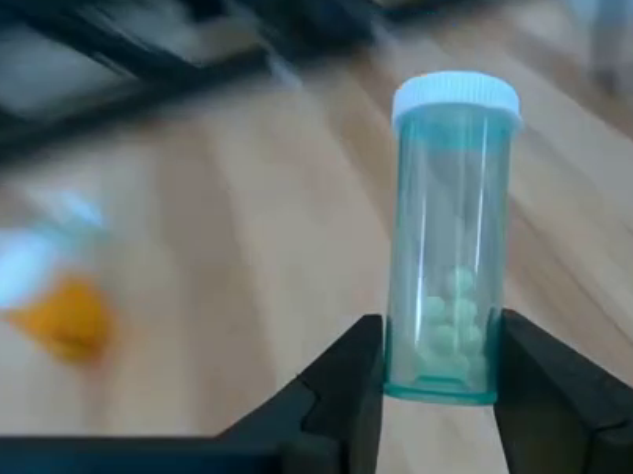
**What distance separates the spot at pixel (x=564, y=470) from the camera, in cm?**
Maybe 6.5 cm.

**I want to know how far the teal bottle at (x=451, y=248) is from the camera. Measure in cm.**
10.0 cm or so.

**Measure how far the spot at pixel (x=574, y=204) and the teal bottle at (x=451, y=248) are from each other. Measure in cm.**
Just about 22.7 cm.

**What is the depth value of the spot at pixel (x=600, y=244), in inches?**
It's about 10.3 in away.

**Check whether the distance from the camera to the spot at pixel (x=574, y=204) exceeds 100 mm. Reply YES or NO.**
YES

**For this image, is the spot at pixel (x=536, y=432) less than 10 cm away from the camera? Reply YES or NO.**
YES

